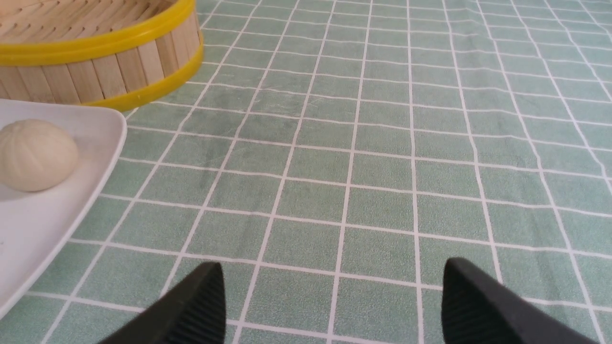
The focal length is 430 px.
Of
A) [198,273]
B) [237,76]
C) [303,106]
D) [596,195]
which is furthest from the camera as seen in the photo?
[237,76]

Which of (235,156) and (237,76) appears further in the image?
(237,76)

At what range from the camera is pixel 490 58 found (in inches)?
18.49

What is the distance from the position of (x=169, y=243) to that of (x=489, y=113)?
292 millimetres

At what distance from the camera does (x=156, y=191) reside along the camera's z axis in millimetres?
312

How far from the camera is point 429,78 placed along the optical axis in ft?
1.435

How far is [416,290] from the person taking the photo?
0.254m

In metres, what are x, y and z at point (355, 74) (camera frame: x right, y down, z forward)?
(0.041, -0.107, 0.441)

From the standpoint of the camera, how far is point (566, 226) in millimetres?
292

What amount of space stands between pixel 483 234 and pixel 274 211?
0.458 ft

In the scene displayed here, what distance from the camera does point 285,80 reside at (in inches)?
17.05

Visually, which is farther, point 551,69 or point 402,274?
point 551,69

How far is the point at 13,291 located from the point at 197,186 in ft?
0.412

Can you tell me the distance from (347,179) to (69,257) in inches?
7.51

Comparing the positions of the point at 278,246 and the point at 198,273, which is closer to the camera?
the point at 198,273

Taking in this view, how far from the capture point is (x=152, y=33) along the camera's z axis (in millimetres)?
367

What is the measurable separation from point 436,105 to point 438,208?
0.133m

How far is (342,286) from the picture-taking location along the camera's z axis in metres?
0.255

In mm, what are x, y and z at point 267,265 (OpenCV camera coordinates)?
(-29, 52, 266)

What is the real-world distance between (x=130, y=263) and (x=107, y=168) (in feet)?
0.227

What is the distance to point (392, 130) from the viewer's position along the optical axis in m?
0.371

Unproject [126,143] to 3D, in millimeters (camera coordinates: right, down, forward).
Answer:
(-153, -30, 353)

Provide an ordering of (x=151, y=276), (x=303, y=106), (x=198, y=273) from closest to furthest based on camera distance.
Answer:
(x=198, y=273) < (x=151, y=276) < (x=303, y=106)
